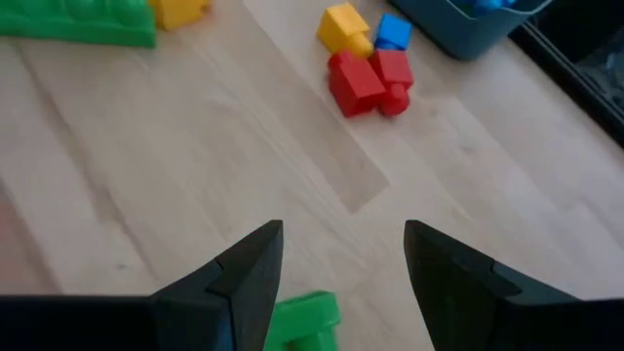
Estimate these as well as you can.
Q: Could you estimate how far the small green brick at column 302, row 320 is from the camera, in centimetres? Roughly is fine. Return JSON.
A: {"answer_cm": 19}
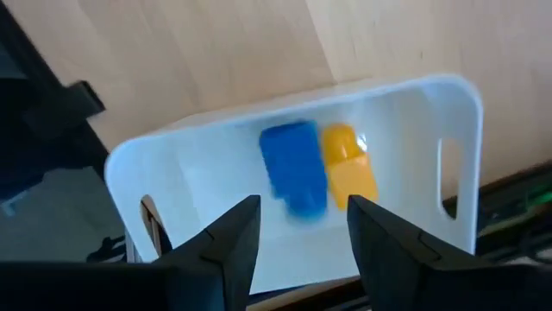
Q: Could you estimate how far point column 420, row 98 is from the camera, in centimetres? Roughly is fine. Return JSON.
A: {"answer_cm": 20}
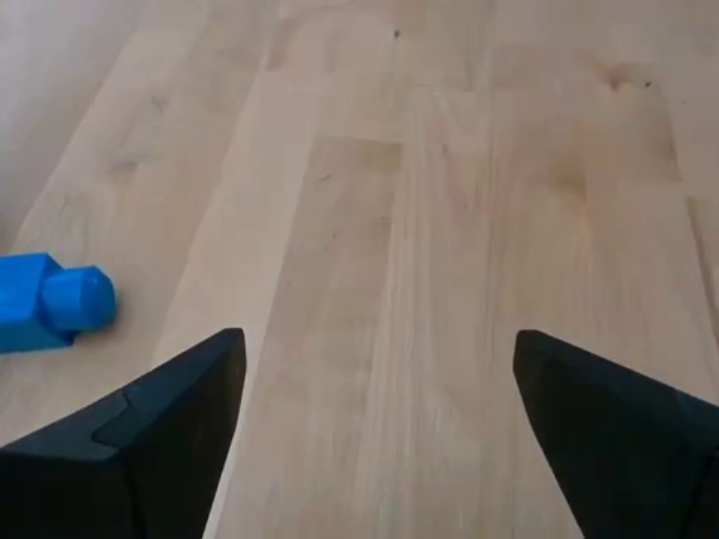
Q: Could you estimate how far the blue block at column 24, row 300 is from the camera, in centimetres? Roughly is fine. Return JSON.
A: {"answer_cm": 19}
